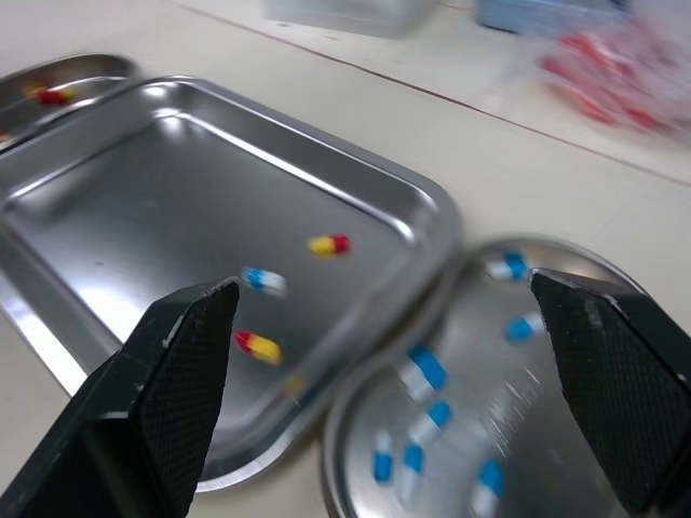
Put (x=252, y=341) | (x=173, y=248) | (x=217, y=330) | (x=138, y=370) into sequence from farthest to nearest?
1. (x=173, y=248)
2. (x=252, y=341)
3. (x=217, y=330)
4. (x=138, y=370)

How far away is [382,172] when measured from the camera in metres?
0.268

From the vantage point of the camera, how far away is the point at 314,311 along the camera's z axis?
22.8cm

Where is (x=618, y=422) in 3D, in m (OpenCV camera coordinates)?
(0.046, 0.028, 0.071)

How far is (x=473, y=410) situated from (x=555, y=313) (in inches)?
4.31

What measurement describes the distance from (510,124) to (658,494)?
1.011 feet

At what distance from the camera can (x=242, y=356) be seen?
212mm

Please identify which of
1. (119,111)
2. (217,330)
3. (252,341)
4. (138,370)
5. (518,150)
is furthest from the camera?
(119,111)

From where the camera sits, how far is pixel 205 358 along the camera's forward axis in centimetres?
7.8

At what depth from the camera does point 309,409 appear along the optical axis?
6.71 inches

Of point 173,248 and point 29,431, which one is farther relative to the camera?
point 173,248

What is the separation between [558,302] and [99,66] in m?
0.471

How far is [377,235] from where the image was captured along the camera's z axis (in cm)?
26.1

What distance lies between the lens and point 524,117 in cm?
33.1

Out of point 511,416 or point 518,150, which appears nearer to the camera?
point 511,416

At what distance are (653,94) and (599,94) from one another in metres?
0.036

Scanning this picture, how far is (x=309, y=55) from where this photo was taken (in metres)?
0.423

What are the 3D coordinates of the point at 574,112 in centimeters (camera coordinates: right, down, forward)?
(18.1, -11.6, 33.1)

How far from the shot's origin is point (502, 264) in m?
0.226

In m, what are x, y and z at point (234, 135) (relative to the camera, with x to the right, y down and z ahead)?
(-0.089, -0.098, 0.336)

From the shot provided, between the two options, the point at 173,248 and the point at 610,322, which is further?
the point at 173,248

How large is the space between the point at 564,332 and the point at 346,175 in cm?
21.4
